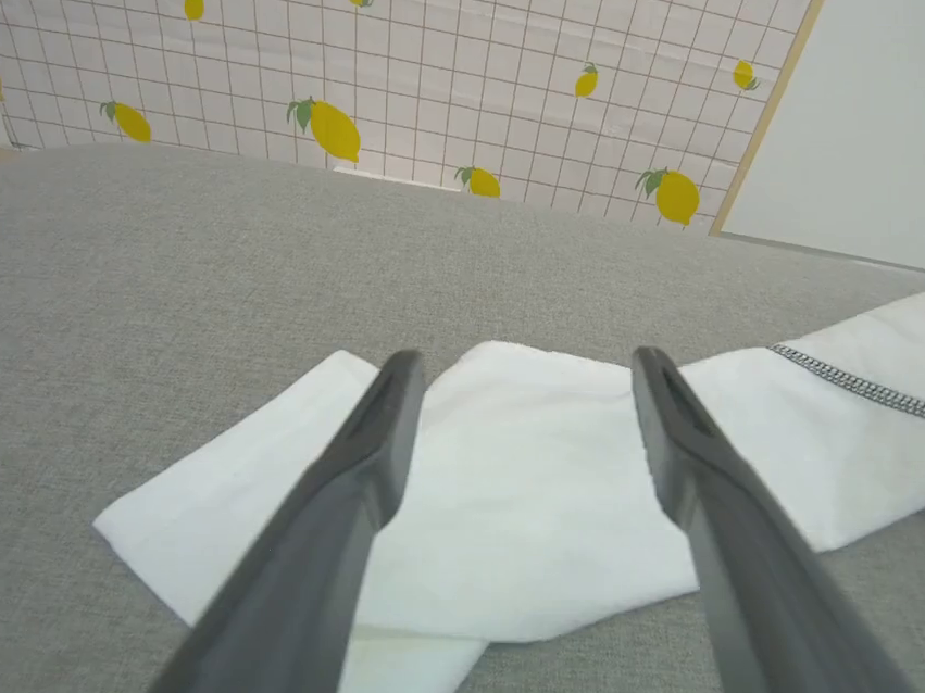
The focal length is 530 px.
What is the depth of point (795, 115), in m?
0.99
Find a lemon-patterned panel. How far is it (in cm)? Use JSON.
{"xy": [378, 53], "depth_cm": 80.9}
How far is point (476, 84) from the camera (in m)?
0.83
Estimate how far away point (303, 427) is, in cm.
21.6
